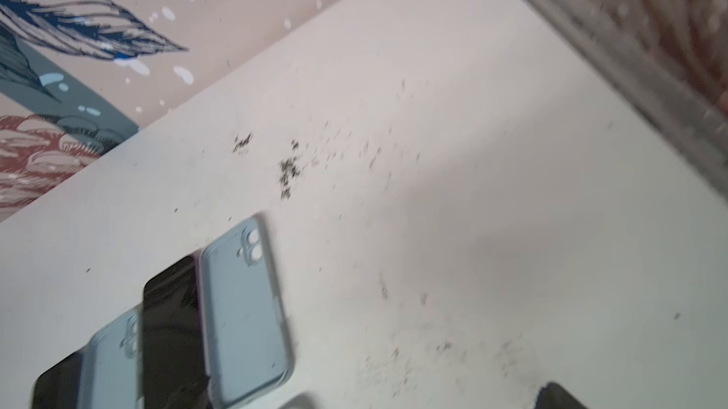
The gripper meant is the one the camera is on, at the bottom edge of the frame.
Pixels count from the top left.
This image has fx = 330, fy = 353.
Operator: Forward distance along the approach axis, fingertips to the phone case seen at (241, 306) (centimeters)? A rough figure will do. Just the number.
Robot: 17
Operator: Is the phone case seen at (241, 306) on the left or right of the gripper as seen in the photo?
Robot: left
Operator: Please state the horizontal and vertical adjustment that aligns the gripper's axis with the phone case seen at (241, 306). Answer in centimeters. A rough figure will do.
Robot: left: 12; down: 12
